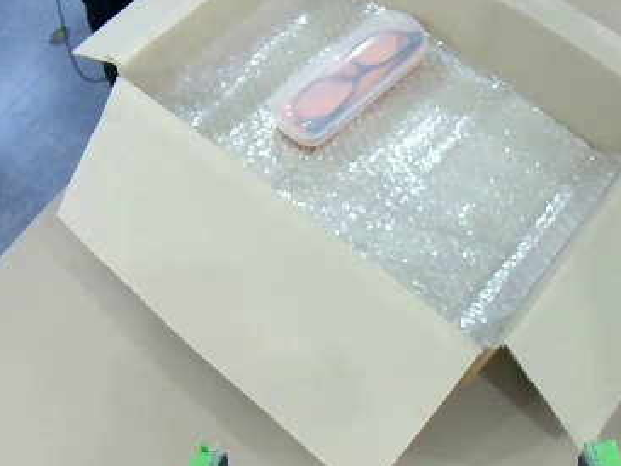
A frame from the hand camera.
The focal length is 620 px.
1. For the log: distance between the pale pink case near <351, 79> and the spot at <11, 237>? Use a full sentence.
Between the pale pink case near <351, 79> and the spot at <11, 237>, the distance is 132.4 cm.
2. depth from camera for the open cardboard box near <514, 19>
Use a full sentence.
Relative to the camera, the open cardboard box near <514, 19> sits at a depth of 48.8 cm.
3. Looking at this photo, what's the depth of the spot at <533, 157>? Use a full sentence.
As far as I can tell, the spot at <533, 157> is 50.9 cm from the camera.
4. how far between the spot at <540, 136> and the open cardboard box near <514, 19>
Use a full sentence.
The real-world distance between the spot at <540, 136> and the open cardboard box near <514, 19> is approximately 10.7 cm.
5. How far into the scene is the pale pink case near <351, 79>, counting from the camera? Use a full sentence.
The camera is separated from the pale pink case near <351, 79> by 53.2 cm.
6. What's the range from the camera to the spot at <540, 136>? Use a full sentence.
Looking through the camera, the spot at <540, 136> is about 51.8 cm away.
